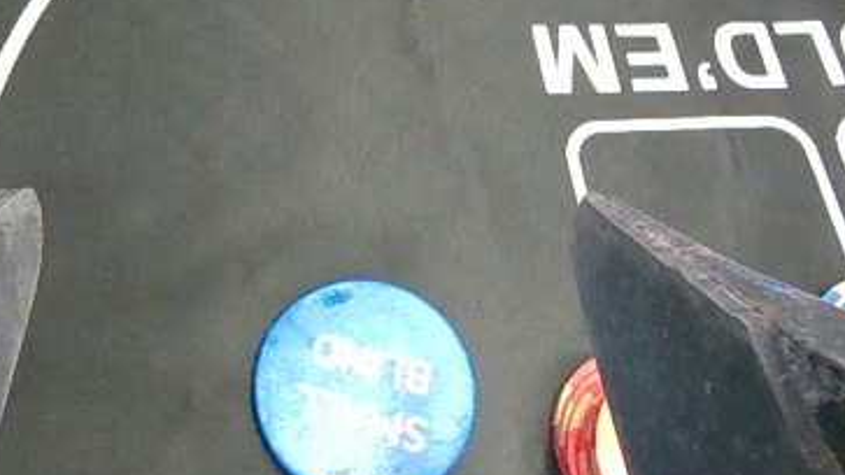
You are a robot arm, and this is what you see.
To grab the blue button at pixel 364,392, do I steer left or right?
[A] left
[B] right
[B] right
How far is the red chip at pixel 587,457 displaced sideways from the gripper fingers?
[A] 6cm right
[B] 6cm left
[A] 6cm right
